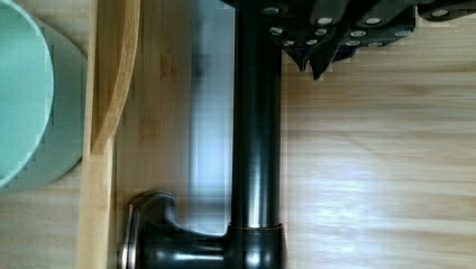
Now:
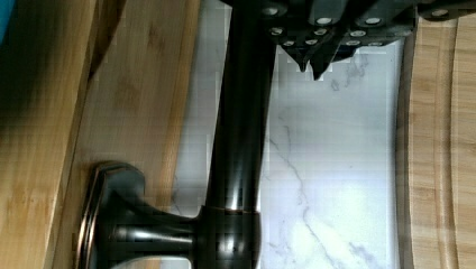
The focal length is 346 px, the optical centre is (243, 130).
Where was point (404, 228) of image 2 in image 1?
hidden
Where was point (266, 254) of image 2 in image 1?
hidden
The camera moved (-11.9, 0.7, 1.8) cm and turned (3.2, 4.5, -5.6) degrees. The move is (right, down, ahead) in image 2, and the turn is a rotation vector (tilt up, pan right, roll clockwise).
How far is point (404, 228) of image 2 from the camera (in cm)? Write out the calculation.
Match in image 1: hidden, so can't triangulate
Estimated depth ≈ 20.0 cm
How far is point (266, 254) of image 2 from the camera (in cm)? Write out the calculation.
Match in image 1: hidden, so can't triangulate
Estimated depth ≈ 21.0 cm
